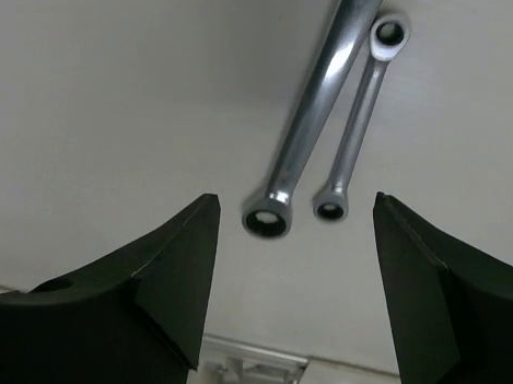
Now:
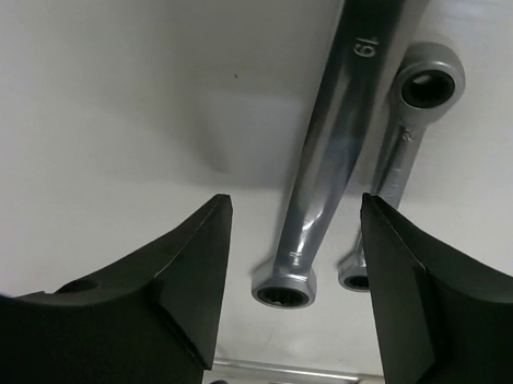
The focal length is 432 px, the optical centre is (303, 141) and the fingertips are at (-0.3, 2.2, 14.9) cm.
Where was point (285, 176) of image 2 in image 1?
[289, 102]
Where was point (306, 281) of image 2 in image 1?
[289, 207]
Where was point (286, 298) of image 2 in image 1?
[267, 226]
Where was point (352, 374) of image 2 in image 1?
[302, 356]
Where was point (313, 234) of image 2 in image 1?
[299, 164]
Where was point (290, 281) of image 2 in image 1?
[275, 204]
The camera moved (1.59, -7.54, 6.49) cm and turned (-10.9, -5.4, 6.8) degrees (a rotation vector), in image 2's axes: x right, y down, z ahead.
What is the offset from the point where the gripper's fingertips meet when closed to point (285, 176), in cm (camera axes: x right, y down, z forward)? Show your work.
Same point in image 1: (289, 102)
Lens distortion: small
With the camera's turn undone = (289, 102) rotated by (10.9, 5.4, -6.8) degrees = (320, 16)
Disparity in y = 16 - 176 = -160 px
Pixels from centre = 16 - 141 = -125 px
Depth = (focal length × move down - pixels from centre × move ahead) / disparity = (432 × (-7.54) - (-125) × 6.49) / (-160) = (-3257.28 - (-811.25)) / (-160) = -2446.03 / (-160) = 15.3 cm
Right of the camera = (x - centre x) × depth / focal length = (285 - 303) × 15.3 / 432 = -0.6 cm
Down from the camera = (y - centre y) × depth / focal length = (176 - 141) × 15.3 / 432 = 1.2 cm
From the fingertips = (right, down, depth) - fingertips = (-0.6, 1.2, 15.3) - (-0.3, 2.2, 14.9) = (-0.3, -1.0, 0.4) cm
Between the fingers? maybe
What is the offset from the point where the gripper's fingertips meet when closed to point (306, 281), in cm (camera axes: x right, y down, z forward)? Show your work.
Same point in image 1: (289, 207)
Lens distortion: small
With the camera's turn undone = (289, 207) rotated by (10.9, 5.4, -6.8) degrees = (333, 123)
Disparity in y = 123 - 281 = -158 px
Pixels from centre = 123 - 141 = -18 px
Depth = (focal length × move down - pixels from centre × move ahead) / disparity = (432 × (-7.54) - (-18) × 6.49) / (-158) = (-3257.28 - (-116.82)) / (-158) = -3140.46 / (-158) = 19.9 cm
Right of the camera = (x - centre x) × depth / focal length = (306 - 303) × 19.9 / 432 = 0.1 cm
Down from the camera = (y - centre y) × depth / focal length = (281 - 141) × 19.9 / 432 = 6.4 cm
From the fingertips = (right, down, depth) - fingertips = (0.1, 6.4, 19.9) - (-0.3, 2.2, 14.9) = (0.4, 4.2, 5.0) cm
Between the fingers? no
